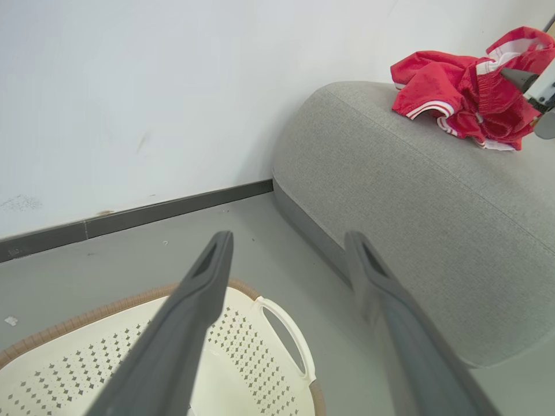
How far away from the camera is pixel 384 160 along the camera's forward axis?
1.443ft

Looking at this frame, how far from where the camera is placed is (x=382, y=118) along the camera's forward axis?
451mm

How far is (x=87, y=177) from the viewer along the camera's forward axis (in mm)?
435

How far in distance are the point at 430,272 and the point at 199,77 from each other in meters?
0.455

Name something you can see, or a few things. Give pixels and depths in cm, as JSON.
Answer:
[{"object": "wall", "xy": [98, 104], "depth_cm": 37.3}, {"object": "red clothing", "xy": [462, 98], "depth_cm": 39.0}]

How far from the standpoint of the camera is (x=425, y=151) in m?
0.410

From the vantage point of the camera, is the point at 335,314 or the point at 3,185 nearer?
the point at 3,185

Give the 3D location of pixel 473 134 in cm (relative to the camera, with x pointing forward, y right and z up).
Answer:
(40.3, 29.4, 10.9)

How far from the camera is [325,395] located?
1.437ft

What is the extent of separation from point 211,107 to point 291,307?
38.5cm

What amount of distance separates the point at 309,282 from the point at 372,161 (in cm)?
28.2

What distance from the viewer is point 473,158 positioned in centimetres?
39.7

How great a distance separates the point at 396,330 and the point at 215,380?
0.413 m

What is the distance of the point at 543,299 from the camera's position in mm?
334

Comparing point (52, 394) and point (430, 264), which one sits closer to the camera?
point (52, 394)

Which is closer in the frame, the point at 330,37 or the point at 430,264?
the point at 430,264

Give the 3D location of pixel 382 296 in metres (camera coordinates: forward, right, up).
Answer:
(0.079, 0.030, -0.025)

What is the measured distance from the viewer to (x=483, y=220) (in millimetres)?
362
